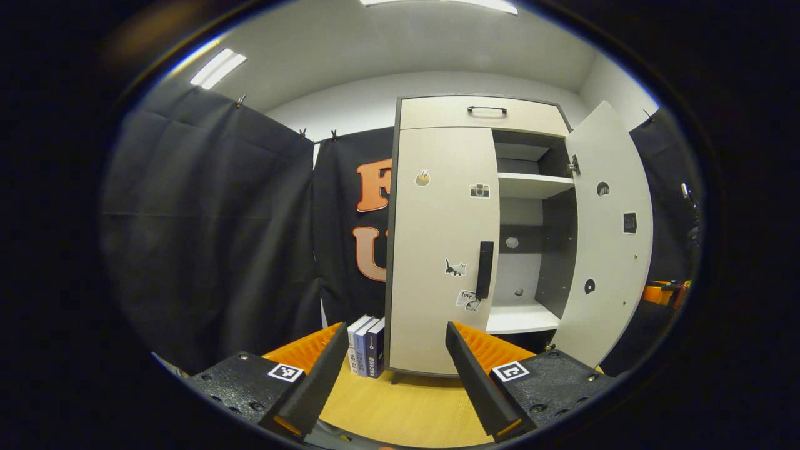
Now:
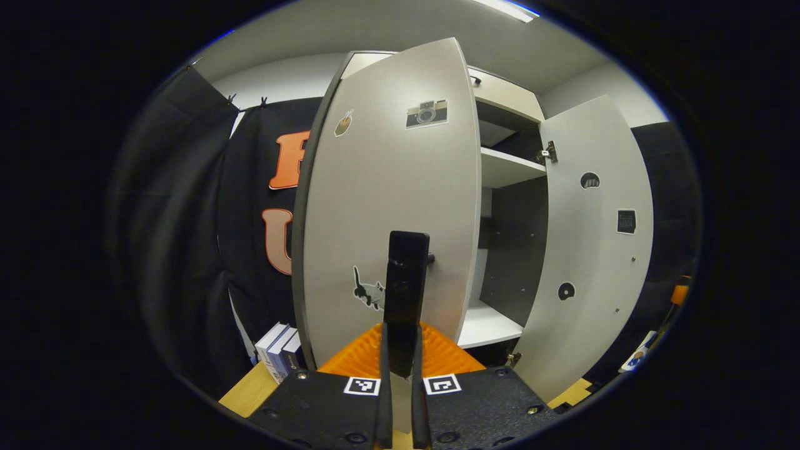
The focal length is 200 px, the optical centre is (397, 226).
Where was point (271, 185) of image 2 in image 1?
[359, 208]
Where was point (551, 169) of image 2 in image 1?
[577, 180]
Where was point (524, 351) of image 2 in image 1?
[558, 342]
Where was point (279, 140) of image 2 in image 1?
[358, 169]
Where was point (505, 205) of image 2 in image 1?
[551, 214]
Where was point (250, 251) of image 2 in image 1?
[342, 261]
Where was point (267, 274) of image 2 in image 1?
[356, 280]
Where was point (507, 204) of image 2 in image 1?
[552, 212]
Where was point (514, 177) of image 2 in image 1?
[554, 189]
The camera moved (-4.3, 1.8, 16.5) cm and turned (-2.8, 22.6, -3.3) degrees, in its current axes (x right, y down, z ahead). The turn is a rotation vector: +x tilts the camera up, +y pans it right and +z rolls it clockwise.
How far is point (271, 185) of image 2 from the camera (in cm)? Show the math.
Match in image 1: (359, 208)
Lens distortion: too large to triangulate
Depth by eye ≈ 73.2 cm
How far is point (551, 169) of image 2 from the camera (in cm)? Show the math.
Match in image 1: (577, 180)
Lens distortion: too large to triangulate
Depth by eye ≈ 34.1 cm
